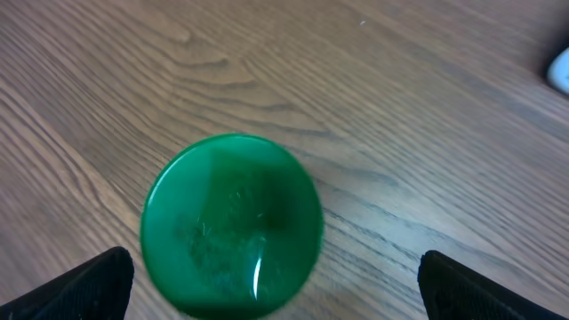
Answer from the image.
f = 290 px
Prompt: Give me the depth of pixel (463, 160).
Response: 17.8 cm

Prompt: Estimate the distance from the camera to pixel (287, 154).
Response: 10.3 cm

Prompt: how far pixel (463, 160) from pixel (122, 221)
Response: 22.4 cm

